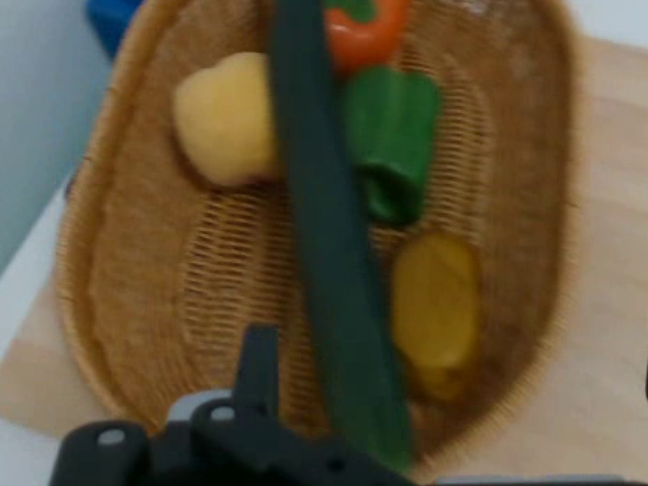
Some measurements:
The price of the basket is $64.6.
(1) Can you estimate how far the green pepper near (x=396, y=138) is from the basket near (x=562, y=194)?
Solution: About 9.2 cm.
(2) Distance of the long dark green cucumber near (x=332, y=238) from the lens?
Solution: About 39.7 cm.
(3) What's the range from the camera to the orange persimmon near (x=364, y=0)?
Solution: About 50.5 cm.
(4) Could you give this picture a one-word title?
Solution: Produce
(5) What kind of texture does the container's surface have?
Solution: It has a woven, wicker-like texture.
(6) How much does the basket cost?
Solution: The basket costs $64.6.
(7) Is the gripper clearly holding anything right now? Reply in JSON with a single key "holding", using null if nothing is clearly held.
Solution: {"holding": null}
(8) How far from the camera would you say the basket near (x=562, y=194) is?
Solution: About 43.8 cm.
